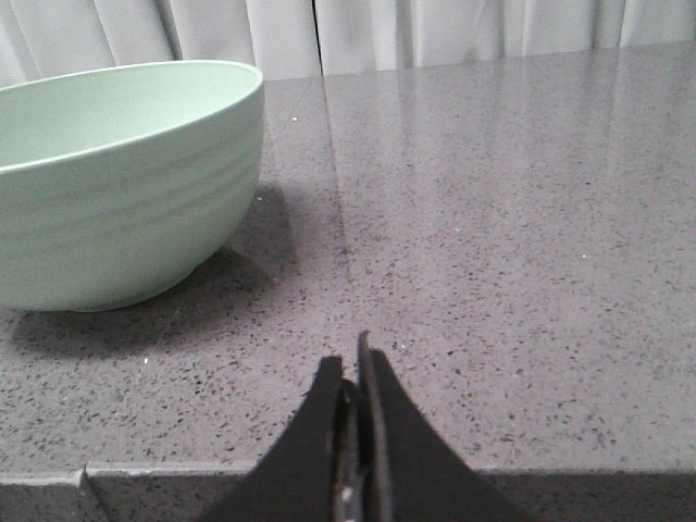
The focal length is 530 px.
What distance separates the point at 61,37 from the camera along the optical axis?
28.88 inches

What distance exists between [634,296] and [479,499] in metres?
0.222

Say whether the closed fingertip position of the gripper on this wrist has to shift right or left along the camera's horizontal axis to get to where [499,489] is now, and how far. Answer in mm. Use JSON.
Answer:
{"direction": "right", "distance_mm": 50}

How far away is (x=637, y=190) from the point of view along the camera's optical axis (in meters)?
0.342

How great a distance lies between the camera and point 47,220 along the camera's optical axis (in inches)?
8.04

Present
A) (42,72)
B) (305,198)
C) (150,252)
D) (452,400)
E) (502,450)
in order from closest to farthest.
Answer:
(502,450), (452,400), (150,252), (305,198), (42,72)

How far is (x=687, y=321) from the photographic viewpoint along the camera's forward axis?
23.3 cm

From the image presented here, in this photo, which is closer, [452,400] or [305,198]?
[452,400]

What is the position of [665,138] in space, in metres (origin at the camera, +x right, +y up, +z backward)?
(0.243, 0.084, -0.411)

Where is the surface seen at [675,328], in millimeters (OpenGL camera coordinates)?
(141, -34, -230)

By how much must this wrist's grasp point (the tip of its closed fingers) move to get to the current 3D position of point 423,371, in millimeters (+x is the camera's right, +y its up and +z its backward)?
(30, -19, -108)

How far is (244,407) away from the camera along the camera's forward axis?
218mm

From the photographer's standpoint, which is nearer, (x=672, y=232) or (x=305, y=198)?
(x=672, y=232)

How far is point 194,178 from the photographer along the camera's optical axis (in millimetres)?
229

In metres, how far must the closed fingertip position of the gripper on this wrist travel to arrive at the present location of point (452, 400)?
0.104

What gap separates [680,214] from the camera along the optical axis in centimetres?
31.1

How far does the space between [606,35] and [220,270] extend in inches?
24.64

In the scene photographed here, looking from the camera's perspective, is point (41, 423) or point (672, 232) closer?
point (41, 423)

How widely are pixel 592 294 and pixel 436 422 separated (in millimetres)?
109

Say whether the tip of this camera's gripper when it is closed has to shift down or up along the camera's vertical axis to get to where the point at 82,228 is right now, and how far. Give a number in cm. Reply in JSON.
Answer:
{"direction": "up", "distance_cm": 4.0}

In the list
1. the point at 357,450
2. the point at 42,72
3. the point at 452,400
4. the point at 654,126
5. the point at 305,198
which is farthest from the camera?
the point at 42,72

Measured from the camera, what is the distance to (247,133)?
255mm

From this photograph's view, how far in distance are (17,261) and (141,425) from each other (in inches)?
3.21

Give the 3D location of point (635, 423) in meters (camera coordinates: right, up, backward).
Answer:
(0.103, -0.062, -0.191)

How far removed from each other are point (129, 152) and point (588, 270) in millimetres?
221

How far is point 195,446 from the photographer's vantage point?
20.4 cm

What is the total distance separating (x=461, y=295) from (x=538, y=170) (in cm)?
16.5
